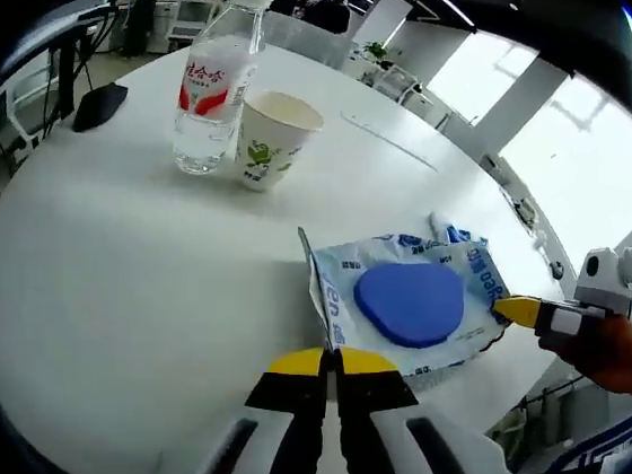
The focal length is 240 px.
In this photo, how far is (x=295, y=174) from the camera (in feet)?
0.868

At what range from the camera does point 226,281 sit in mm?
159

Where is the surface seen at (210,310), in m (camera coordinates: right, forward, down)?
(-0.070, 0.141, 0.048)

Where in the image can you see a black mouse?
(98,105)

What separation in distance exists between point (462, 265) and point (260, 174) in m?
0.214

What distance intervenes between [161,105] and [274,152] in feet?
0.706

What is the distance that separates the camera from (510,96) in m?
1.932

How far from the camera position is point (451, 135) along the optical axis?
1.334 metres

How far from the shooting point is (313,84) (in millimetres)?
538

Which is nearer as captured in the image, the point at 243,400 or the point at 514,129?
the point at 243,400

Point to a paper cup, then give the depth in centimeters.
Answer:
(270,139), 17.3 centimeters

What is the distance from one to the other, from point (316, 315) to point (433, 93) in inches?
179.43

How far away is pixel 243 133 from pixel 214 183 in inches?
2.17

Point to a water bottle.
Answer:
(213,82)

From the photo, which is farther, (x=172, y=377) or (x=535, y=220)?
(x=535, y=220)

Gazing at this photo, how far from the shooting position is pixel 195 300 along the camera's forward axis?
140 millimetres

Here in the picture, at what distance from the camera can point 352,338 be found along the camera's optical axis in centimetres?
13.6

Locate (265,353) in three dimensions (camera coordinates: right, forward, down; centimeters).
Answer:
(-3.4, 14.0, 7.6)

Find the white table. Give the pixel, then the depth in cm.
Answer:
[134, 269], 12.9 cm

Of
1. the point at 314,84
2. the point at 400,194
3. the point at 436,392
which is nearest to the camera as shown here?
the point at 436,392

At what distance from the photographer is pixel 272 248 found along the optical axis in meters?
0.193
